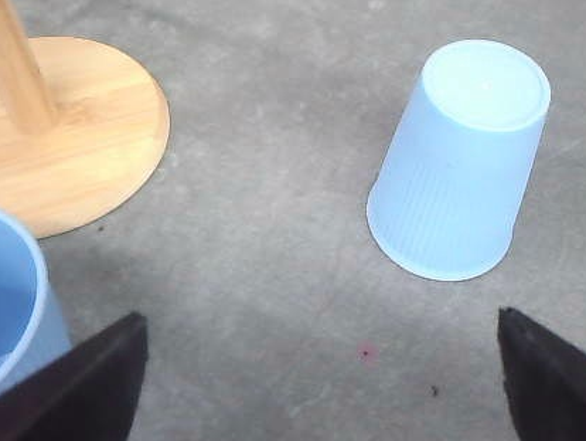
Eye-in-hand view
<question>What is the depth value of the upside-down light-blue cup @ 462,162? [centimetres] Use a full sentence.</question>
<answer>The depth of the upside-down light-blue cup @ 462,162 is 27.6 cm.</answer>
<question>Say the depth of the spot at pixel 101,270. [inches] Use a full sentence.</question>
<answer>The range from the camera to the spot at pixel 101,270 is 13.5 in.</answer>
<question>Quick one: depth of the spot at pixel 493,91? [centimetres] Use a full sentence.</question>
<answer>In this image, the depth of the spot at pixel 493,91 is roughly 27.2 cm.</answer>
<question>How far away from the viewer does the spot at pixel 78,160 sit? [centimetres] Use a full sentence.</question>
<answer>The depth of the spot at pixel 78,160 is 36.7 cm.</answer>
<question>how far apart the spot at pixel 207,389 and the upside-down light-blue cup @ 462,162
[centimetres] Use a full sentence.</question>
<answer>Measured point to point, the spot at pixel 207,389 and the upside-down light-blue cup @ 462,162 are 15.9 cm apart.</answer>
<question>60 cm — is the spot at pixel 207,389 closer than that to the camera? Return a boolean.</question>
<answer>True</answer>
